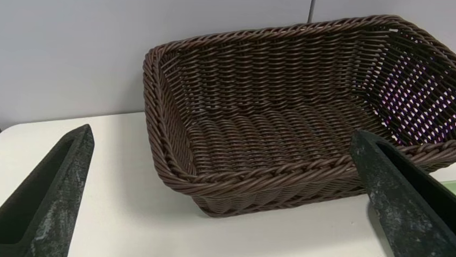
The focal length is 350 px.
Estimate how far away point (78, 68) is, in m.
0.407
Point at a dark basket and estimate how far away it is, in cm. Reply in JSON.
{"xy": [307, 114], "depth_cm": 41.7}
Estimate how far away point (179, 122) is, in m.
0.384
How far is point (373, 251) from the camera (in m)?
0.308
